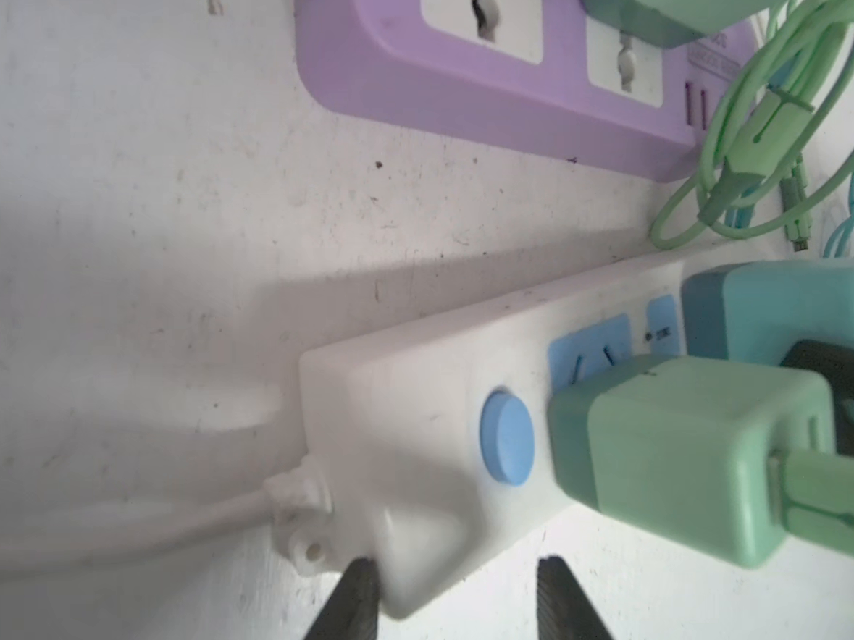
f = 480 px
From the camera's viewpoint, would 'go right of the green charger seen at (693, 455)' be a good hint for finding the white strip seen at (400, 404)?

no

Starting above the green charger seen at (693, 455), does the gripper need to move left in the image to reach the white strip seen at (400, 404)?

yes

